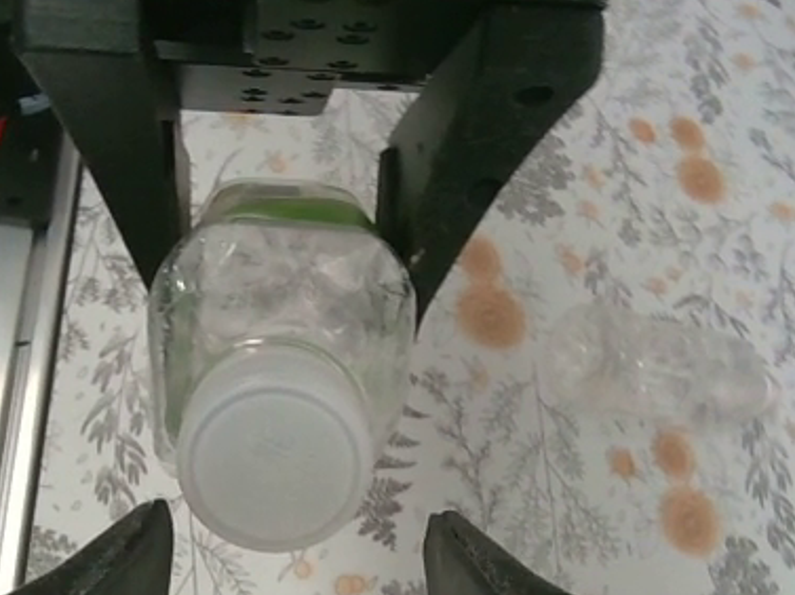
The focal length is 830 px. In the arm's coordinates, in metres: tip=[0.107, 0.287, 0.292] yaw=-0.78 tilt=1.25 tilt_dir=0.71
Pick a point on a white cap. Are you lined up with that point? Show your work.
White cap: at (275, 456)
Where the gripper would land if it went straight down: (296, 527)
Offset right in the image ≈ -0.008 m
Offset up in the image ≈ 0.006 m
Image right, in the arm's axes = (cos(yaw), sin(yaw)) = (cos(-0.78), sin(-0.78)) = (0.711, -0.703)
Image up, in the arm's axes = (-sin(yaw), cos(yaw)) = (0.703, 0.711)
Move = offset right · image right + offset up · image up = -0.008 · (0.711, -0.703) + 0.006 · (0.703, 0.711) = (-0.001, 0.010) m
New position = tip + move = (0.107, 0.287) + (-0.001, 0.010) = (0.106, 0.297) m
Length of the move = √((-0.001)² + 0.010²) = 0.010 m
Lined up (within 0.02 m)? 0.010 < 0.02, so yes
